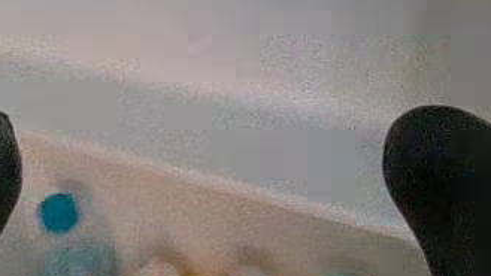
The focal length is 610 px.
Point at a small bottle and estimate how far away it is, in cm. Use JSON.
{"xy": [76, 266], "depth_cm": 44.0}
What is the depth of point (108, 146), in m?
0.297
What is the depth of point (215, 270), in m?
0.405
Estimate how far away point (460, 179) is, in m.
0.086
